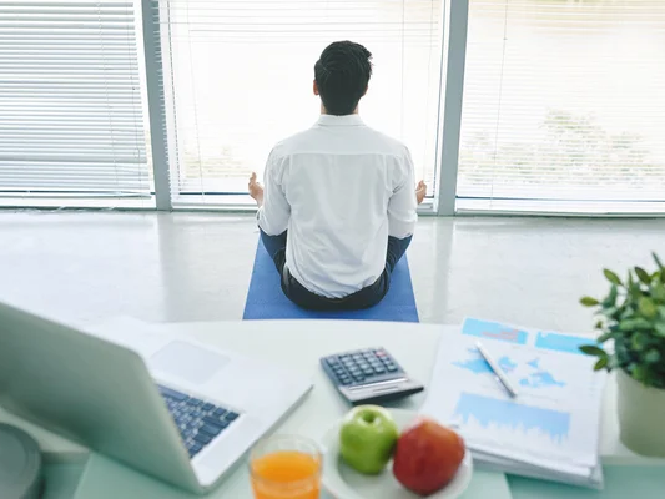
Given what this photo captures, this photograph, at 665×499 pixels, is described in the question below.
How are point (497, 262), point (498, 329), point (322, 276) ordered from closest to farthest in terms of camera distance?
point (498, 329)
point (322, 276)
point (497, 262)

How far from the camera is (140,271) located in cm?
312

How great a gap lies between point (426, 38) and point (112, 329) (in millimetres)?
2512

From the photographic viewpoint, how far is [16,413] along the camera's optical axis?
42.7 inches

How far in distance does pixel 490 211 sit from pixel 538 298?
89cm

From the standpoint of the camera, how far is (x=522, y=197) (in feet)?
12.4

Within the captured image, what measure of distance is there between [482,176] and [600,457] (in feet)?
9.10

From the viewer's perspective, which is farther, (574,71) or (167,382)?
(574,71)

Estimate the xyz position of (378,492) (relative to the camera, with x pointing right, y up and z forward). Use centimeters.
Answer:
(6, -31, 91)

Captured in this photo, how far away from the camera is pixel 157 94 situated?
3505 mm

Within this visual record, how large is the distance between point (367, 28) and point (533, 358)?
2465 millimetres

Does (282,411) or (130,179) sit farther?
(130,179)

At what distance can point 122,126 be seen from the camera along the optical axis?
3598 millimetres

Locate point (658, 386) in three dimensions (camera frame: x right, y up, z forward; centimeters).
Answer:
(44, -19, 97)

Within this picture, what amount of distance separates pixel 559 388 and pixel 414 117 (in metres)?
2.54

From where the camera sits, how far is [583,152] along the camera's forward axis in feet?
11.8

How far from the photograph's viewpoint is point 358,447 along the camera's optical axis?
2.99ft

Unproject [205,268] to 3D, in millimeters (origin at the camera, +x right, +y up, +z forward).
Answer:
(-564, -86, 3143)

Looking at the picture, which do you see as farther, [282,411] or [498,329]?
[498,329]

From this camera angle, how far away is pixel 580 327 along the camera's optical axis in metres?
2.69

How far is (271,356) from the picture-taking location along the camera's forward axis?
1.27 m

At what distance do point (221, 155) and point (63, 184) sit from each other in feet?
2.89

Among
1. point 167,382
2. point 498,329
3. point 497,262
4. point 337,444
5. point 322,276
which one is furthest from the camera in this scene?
point 497,262
